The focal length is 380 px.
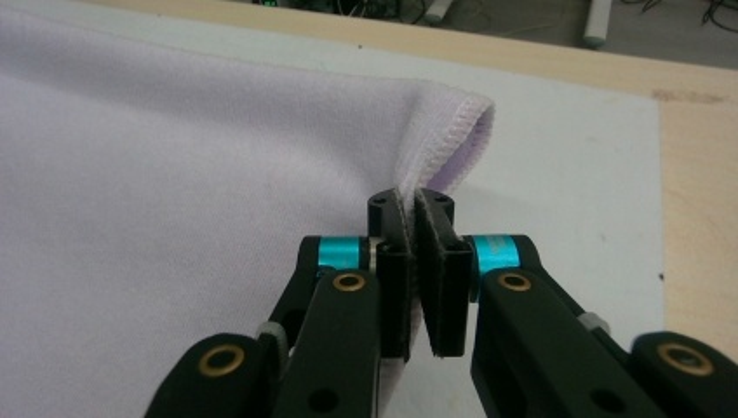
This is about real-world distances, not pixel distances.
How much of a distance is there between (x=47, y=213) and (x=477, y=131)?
0.206 metres

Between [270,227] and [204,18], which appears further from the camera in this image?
[204,18]

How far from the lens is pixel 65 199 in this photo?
0.187 metres

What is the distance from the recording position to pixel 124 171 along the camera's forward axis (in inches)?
7.42

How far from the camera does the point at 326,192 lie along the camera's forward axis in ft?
0.547

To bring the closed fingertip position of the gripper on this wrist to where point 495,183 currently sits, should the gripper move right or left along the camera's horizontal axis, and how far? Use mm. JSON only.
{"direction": "right", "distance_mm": 56}

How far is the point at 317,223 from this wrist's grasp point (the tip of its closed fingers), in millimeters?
58

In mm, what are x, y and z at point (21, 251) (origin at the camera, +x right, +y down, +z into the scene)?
(-164, 20, 178)

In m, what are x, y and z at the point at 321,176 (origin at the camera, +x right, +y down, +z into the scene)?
(-0.021, -0.014, 0.170)

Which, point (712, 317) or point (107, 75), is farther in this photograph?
point (107, 75)

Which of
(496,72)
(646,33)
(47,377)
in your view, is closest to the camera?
(47,377)

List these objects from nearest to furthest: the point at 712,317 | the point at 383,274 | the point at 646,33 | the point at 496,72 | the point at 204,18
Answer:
1. the point at 383,274
2. the point at 712,317
3. the point at 496,72
4. the point at 204,18
5. the point at 646,33

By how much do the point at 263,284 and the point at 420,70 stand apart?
0.601ft

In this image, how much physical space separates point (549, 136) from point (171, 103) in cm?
20.4

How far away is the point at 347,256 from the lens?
0.081m

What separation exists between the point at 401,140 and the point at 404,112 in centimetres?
1.1

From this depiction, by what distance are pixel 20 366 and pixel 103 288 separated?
36 millimetres

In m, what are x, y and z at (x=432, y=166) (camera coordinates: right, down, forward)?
(0.020, -0.013, 0.121)

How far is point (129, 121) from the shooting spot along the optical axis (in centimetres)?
19.9

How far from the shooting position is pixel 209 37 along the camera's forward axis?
1.013 ft

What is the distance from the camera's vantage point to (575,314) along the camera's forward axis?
6.4 centimetres

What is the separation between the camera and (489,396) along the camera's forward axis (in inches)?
2.69

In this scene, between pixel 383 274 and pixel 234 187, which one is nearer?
pixel 383 274

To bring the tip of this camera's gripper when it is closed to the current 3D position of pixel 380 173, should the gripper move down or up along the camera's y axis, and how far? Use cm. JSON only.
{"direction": "up", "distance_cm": 2.2}

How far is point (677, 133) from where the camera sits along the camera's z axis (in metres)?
0.227

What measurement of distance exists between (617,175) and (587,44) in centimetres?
141.8

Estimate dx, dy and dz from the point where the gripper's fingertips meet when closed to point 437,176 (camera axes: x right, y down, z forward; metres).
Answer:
(0.017, -0.018, 0.028)
